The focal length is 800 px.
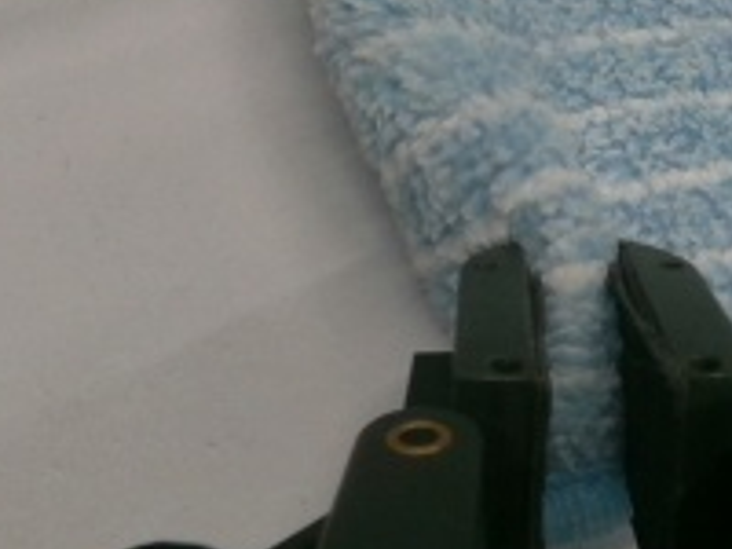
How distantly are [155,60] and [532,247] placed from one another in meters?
0.07

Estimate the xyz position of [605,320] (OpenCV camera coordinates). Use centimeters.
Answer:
(2.7, 0.5, 8.7)

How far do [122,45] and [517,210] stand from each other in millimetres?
77

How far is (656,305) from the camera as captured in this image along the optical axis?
0.08 metres

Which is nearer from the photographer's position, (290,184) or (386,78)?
(386,78)

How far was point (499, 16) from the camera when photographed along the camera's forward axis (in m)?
0.11

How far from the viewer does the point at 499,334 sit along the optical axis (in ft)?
0.25

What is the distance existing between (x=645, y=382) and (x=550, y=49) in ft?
0.18

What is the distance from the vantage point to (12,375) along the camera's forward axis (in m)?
0.11

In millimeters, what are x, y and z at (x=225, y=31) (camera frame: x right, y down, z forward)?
(-23, -41, 137)

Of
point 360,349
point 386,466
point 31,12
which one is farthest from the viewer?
point 31,12

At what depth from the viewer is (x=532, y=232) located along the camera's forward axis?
9.1 centimetres

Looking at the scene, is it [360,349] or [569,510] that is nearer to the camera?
[569,510]

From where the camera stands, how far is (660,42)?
11.6 cm

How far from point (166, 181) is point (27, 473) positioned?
1.75 inches

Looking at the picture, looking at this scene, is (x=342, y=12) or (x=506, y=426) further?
(x=342, y=12)

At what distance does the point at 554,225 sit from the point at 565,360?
1.6 centimetres

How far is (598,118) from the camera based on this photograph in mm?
106

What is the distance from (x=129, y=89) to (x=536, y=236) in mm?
73

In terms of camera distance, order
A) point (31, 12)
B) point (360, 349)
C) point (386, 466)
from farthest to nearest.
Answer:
point (31, 12) → point (360, 349) → point (386, 466)

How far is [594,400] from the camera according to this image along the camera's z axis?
0.279 ft

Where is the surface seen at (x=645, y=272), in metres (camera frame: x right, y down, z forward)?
(0.031, 0.000, 0.083)

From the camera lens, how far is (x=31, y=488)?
4.09 inches
